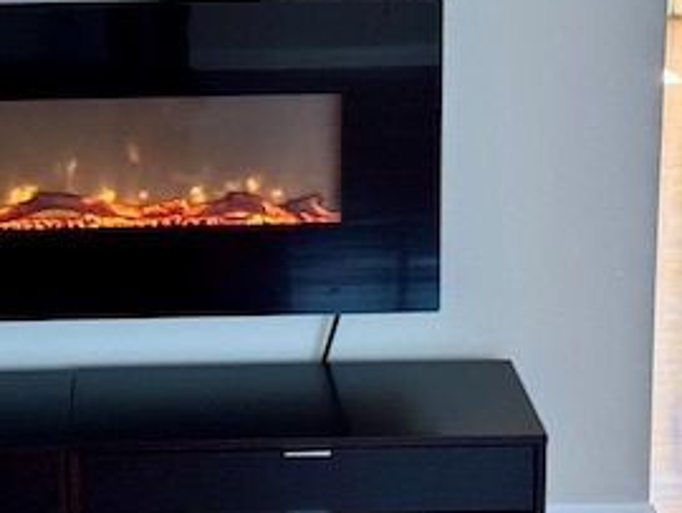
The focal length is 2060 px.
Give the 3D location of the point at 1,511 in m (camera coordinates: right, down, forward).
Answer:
(-0.53, 0.40, 3.19)

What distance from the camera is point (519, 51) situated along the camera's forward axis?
3.46 metres

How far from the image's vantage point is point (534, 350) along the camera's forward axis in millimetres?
3612

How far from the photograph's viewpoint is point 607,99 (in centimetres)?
349

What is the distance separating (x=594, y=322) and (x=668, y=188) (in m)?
2.55

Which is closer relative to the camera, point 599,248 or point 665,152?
point 599,248

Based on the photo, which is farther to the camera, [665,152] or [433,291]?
[665,152]

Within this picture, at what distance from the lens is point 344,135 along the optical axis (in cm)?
340

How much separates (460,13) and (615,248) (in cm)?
49

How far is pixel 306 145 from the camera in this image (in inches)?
134

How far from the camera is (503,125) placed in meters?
3.49

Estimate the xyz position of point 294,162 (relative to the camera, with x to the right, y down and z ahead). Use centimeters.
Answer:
(-8, -15, 341)

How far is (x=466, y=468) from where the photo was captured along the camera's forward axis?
3.25 metres

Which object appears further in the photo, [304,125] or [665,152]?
[665,152]

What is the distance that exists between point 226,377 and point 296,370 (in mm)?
125

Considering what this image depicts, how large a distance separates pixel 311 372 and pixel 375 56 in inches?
21.9

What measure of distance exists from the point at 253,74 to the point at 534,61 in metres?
0.48

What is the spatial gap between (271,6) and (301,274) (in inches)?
17.8

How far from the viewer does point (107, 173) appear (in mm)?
3388

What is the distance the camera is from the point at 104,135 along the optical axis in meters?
3.37

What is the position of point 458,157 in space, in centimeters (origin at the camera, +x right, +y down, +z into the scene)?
(20, -17, 349)
